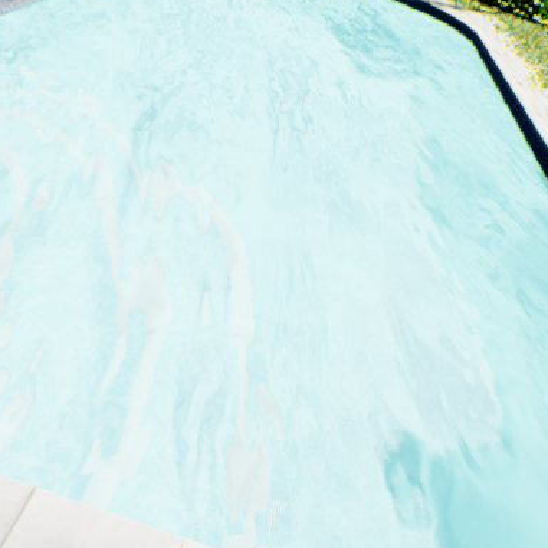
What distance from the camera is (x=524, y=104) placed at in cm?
1100

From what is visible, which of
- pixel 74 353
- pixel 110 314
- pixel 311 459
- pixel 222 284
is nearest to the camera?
pixel 74 353

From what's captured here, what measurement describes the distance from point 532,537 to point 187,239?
5662mm

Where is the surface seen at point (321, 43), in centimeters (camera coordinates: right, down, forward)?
(204, -991, 1888)

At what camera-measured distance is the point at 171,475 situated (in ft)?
15.0

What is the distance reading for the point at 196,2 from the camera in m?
15.5

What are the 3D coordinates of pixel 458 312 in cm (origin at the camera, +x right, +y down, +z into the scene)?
(329, 65, 833)

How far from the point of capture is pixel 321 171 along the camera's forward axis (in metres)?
10.6

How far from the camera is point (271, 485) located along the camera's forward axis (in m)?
5.03

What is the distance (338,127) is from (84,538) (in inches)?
481

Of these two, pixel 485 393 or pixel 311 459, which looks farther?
pixel 485 393

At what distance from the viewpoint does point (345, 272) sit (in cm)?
809

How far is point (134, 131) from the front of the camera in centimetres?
914

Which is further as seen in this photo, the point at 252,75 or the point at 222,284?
the point at 252,75

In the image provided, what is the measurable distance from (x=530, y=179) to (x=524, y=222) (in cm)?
106

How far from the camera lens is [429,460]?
5904 mm

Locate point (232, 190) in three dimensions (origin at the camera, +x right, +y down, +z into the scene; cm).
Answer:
(-80, -165, 877)

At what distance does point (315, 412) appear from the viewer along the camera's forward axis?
585 cm

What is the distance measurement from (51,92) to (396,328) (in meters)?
7.91

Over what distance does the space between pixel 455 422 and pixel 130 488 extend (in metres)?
4.33

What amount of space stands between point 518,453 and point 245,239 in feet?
16.5

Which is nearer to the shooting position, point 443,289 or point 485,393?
point 485,393

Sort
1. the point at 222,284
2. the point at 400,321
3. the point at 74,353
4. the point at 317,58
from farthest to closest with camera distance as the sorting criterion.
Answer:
the point at 317,58 → the point at 400,321 → the point at 222,284 → the point at 74,353
